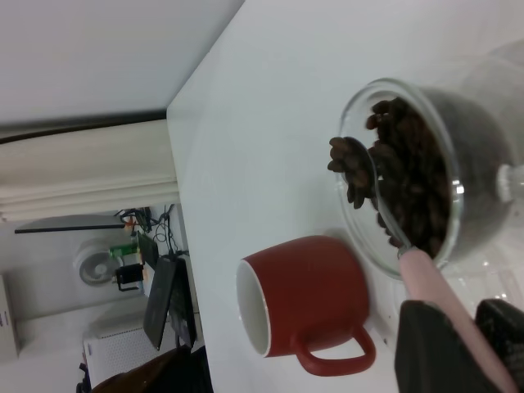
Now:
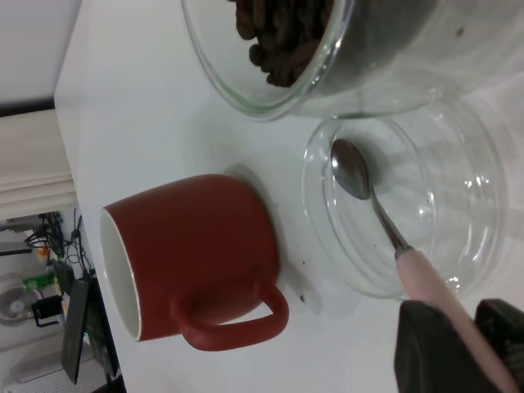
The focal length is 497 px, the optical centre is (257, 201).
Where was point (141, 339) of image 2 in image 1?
[267, 356]
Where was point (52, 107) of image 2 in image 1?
[164, 118]
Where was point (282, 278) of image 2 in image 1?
[370, 322]
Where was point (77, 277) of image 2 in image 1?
[161, 253]
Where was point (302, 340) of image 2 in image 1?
[381, 370]
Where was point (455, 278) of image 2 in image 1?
hidden
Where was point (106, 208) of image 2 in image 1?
[245, 259]
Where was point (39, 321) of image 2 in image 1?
[121, 285]
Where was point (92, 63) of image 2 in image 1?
[213, 101]
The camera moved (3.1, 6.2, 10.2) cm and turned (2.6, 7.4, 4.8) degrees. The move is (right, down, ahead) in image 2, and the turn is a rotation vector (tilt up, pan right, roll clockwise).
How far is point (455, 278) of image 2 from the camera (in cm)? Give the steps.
In image 1: hidden, so can't triangulate
Depth by eye ≈ 19.0 cm
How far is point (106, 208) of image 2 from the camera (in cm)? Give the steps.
In image 1: (245, 259)
Lens distortion: small
With the camera's turn undone = (245, 259) rotated by (-2.6, -7.4, -4.8) degrees = (186, 286)
Disparity in x = 186 - 106 = 80 px
Pixels from centre = 186 - 257 = -71 px
Depth = (focal length × move right - pixels from centre × move ahead) / disparity = (497 × 3.1 - (-71) × 10.2) / 80 = (1540.7 - (-724.2)) / 80 = 2264.9 / 80 = 28.3 cm
